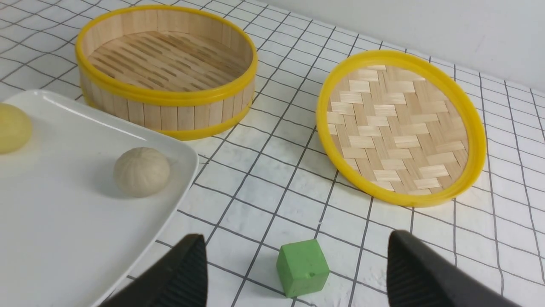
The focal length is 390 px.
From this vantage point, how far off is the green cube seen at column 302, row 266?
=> 332 millimetres
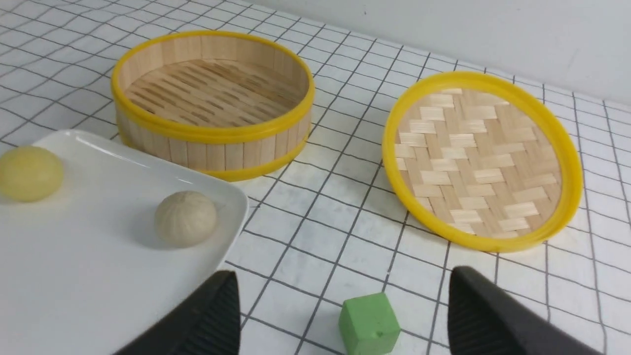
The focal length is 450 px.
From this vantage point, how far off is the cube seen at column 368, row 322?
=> 333 millimetres
